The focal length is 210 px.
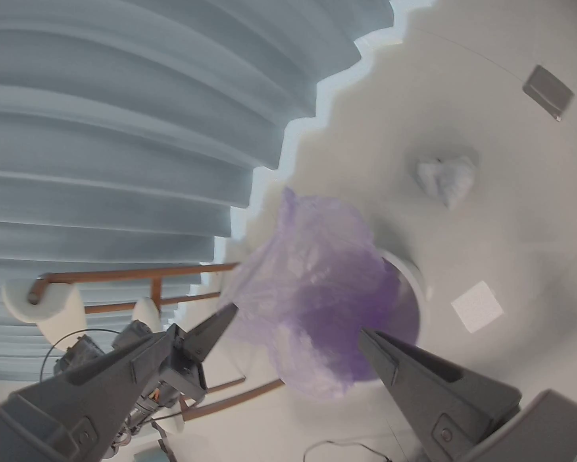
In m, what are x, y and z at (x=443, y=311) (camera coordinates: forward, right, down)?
(0.384, 0.350, 0.175)

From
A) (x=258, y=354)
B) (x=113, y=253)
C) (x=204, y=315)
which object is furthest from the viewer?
(x=204, y=315)

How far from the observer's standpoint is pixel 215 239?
3.209 ft

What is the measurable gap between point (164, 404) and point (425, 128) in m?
0.709

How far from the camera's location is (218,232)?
836 mm

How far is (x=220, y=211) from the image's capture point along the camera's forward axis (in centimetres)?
83.6

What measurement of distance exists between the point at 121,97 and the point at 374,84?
0.670 m

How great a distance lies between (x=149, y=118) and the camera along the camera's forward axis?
36.8 cm

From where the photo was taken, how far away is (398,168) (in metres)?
0.479

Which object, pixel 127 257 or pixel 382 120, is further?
pixel 127 257

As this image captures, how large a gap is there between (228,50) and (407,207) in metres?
0.544

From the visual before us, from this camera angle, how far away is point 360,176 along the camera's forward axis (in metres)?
0.547

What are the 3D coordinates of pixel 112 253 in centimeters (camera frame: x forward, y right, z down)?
(60.9, -66.0, 8.2)

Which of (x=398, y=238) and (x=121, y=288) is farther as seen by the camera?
(x=121, y=288)

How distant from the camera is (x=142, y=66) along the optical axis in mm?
325

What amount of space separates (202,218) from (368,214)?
60.6 cm

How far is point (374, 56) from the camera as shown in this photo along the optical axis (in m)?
0.511

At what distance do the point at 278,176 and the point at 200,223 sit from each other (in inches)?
14.11

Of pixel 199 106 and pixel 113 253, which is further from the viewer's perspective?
pixel 113 253

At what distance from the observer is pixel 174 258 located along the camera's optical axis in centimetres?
81.3

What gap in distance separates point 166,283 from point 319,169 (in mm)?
892

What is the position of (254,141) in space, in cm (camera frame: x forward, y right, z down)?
(60.9, -10.3, -28.1)

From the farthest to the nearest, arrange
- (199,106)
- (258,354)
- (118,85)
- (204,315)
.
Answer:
(204,315)
(258,354)
(199,106)
(118,85)
